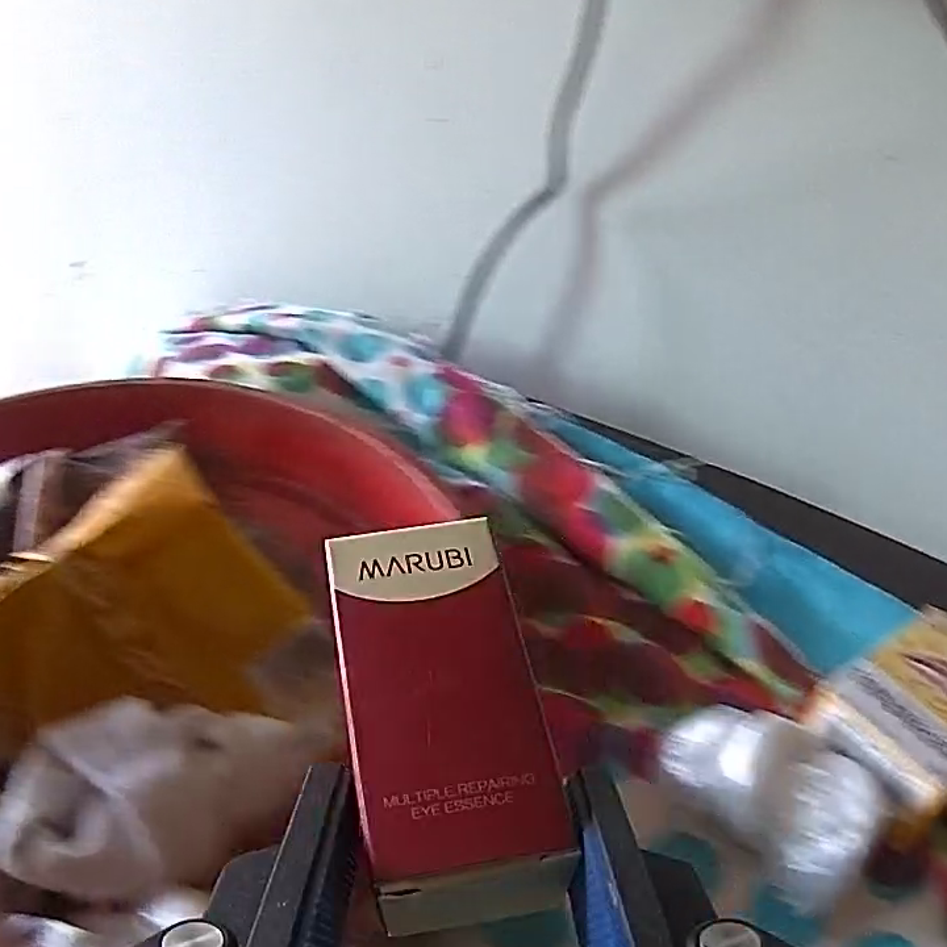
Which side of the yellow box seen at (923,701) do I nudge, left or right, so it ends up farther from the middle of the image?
left
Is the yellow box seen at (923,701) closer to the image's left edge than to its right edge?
no
